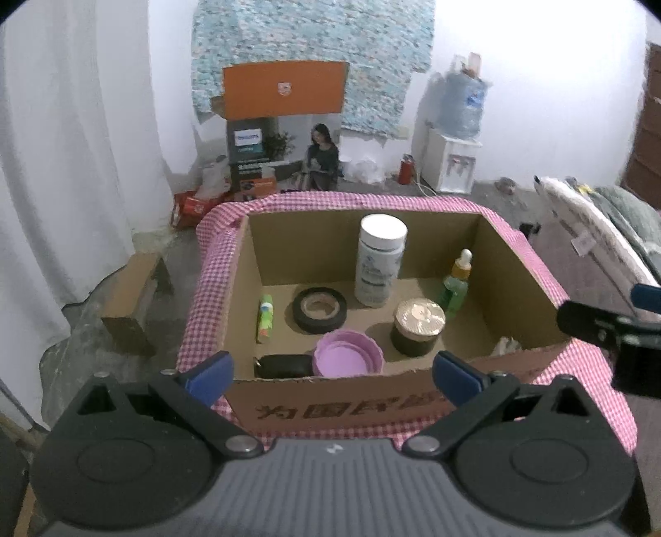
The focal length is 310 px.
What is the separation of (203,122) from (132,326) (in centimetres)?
131.9

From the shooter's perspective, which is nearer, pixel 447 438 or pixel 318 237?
pixel 447 438

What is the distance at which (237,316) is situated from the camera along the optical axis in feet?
0.900

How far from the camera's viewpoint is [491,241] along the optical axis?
1.220ft

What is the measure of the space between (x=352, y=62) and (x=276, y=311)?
5.294 ft

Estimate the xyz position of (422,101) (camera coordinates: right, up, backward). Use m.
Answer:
(0.525, 1.066, -1.556)

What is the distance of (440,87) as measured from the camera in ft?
4.877

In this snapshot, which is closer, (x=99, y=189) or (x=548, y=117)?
(x=99, y=189)

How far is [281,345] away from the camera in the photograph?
36.1 centimetres

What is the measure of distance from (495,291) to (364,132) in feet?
5.211

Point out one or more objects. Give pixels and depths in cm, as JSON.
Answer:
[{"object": "shiny gold lid", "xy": [418, 326], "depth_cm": 33.7}, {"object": "open brown cardboard box", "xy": [521, 273], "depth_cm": 31.5}, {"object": "small green-and-yellow tube", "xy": [265, 317], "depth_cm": 36.9}, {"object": "white cap", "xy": [383, 232], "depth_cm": 34.4}, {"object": "pink-and-white checked tablecloth", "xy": [207, 264], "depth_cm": 43.7}, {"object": "round purple plastic lid", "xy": [348, 357], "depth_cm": 34.5}]

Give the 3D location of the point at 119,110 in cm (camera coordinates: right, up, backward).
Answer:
(-92.5, 74.1, -93.8)

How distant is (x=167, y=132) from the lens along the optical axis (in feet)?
3.768

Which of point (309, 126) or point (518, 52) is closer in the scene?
point (309, 126)

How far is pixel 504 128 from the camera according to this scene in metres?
1.634

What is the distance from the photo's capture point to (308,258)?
40.3cm

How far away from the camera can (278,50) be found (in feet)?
4.317

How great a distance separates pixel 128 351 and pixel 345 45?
69.03 inches
